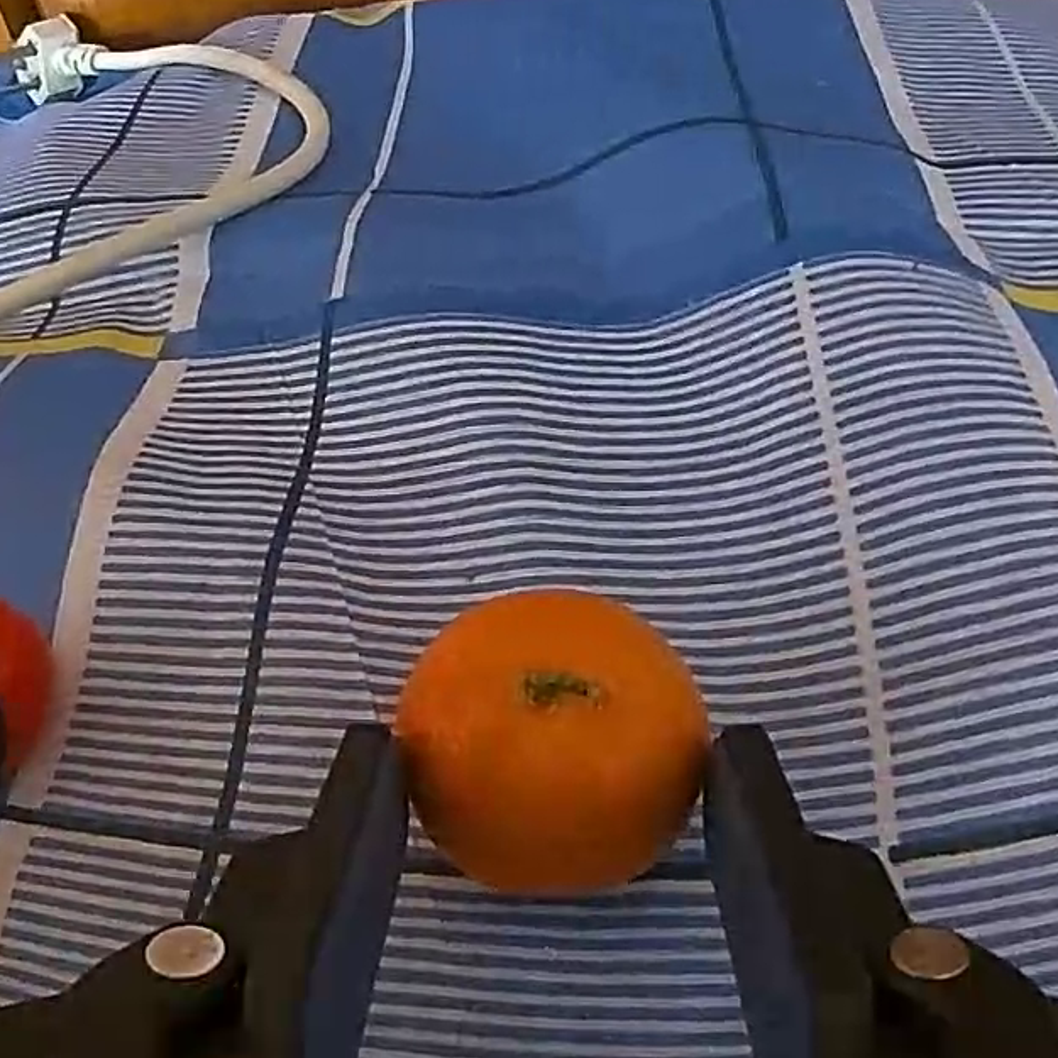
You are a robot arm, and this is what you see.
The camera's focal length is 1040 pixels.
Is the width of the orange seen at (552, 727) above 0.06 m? Nope.
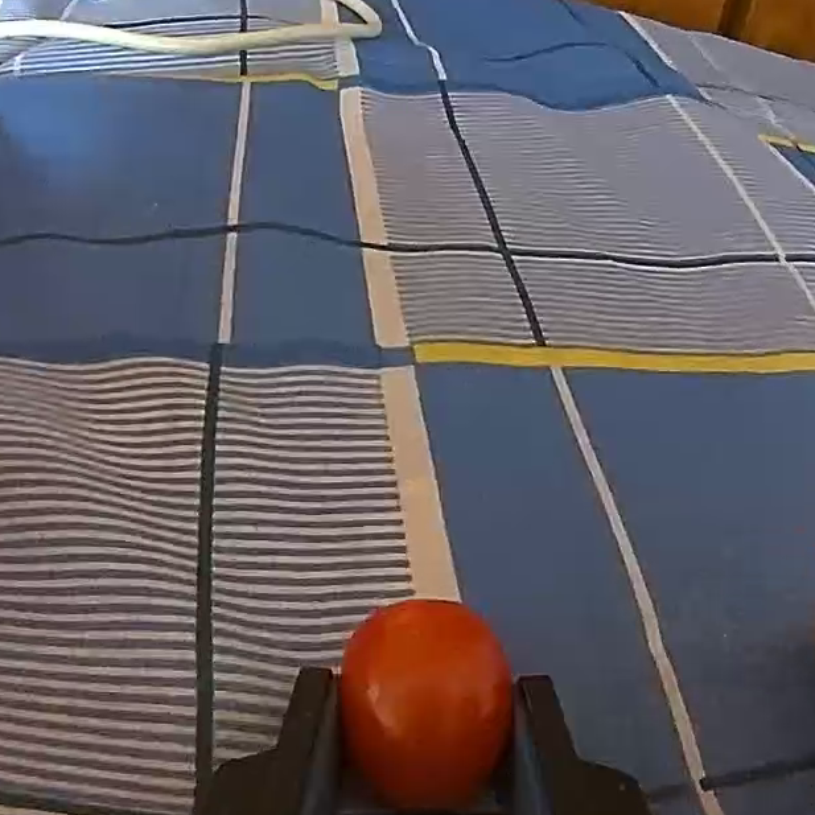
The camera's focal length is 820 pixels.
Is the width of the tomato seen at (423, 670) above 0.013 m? Yep.
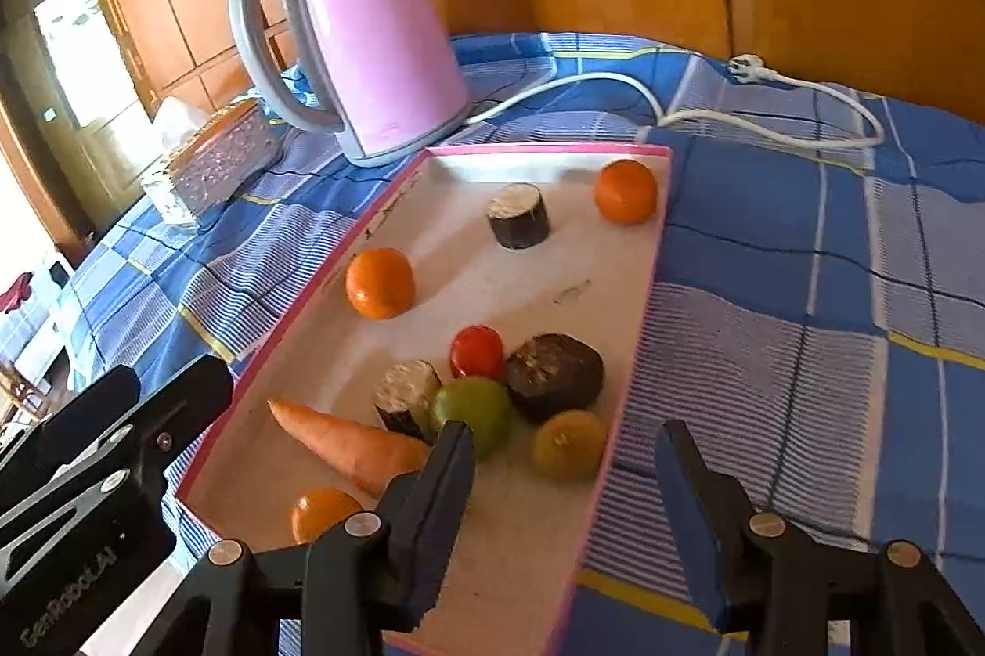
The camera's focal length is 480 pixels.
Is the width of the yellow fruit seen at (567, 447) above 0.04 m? Nope.
